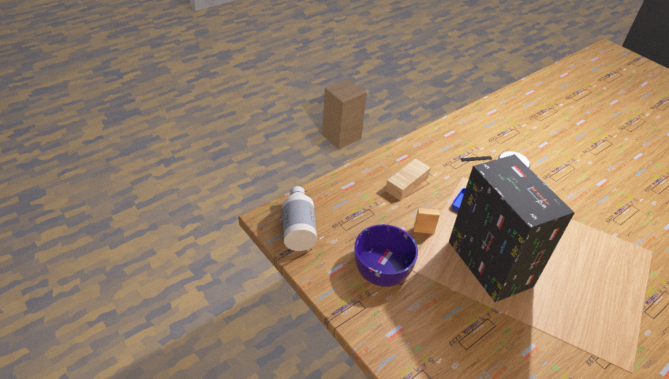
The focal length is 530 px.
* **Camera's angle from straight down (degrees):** 46
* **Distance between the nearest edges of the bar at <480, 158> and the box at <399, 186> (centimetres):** 10.6
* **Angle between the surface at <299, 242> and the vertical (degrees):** 0
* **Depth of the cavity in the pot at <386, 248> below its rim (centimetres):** 4.7
